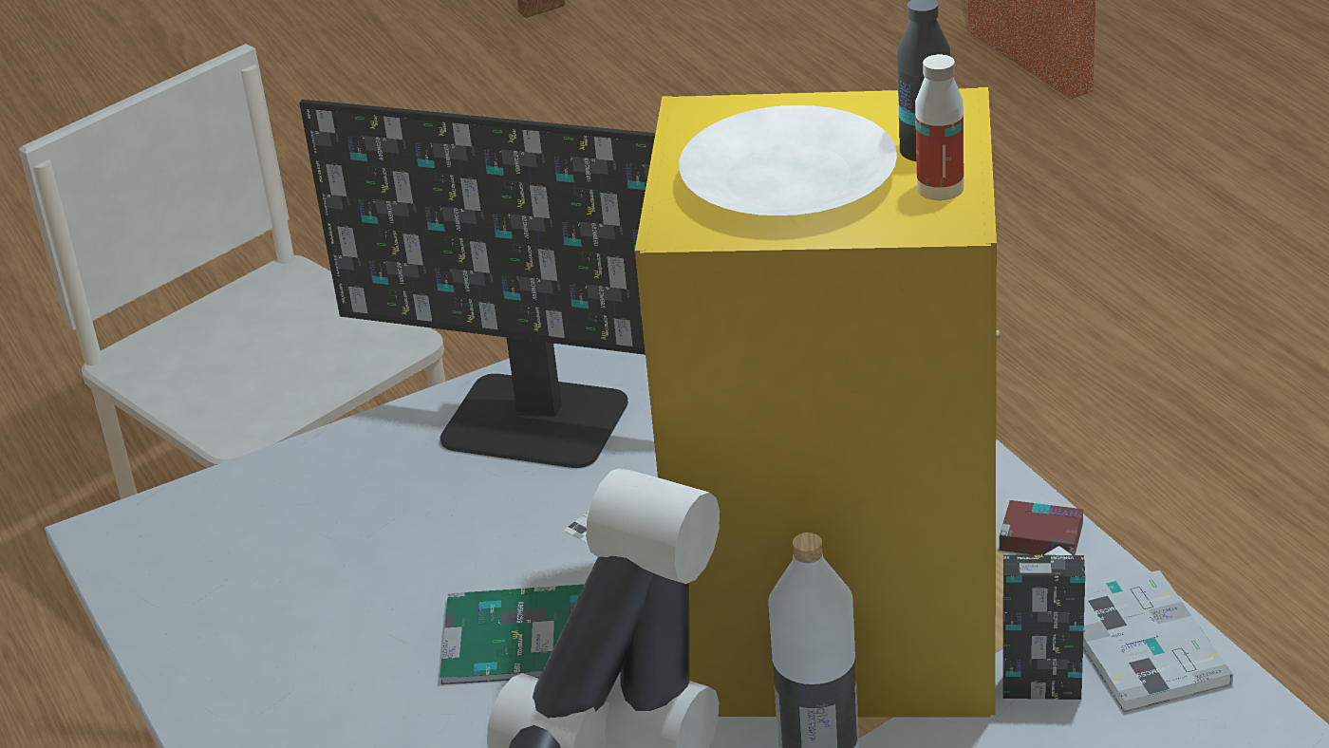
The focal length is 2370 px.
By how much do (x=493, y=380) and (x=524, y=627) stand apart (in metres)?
0.521

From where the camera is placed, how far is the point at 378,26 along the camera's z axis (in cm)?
567.4

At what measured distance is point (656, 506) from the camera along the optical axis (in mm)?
2342

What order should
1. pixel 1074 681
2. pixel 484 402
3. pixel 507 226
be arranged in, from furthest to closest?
pixel 484 402 > pixel 507 226 > pixel 1074 681

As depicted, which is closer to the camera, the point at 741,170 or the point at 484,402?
the point at 741,170

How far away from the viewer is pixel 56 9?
5.887 m

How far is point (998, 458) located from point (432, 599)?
2.425 ft

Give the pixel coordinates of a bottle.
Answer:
(939, 131)

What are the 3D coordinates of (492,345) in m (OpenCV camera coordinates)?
(-0.328, -0.053, 4.521)

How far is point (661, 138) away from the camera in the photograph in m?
2.507

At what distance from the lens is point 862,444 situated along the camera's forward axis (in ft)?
8.000

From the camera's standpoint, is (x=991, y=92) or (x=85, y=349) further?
(x=991, y=92)

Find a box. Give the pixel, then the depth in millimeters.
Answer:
(1043, 626), 2598 millimeters

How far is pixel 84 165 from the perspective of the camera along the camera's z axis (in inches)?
141.78

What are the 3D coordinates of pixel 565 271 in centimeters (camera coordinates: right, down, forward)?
(-12.5, -13.0, 299.7)

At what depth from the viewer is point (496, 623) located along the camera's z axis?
2823mm

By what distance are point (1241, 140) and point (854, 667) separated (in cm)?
272.7

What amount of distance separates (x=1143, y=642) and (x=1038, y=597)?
7.69 inches

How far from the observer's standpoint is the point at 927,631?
2.578 meters
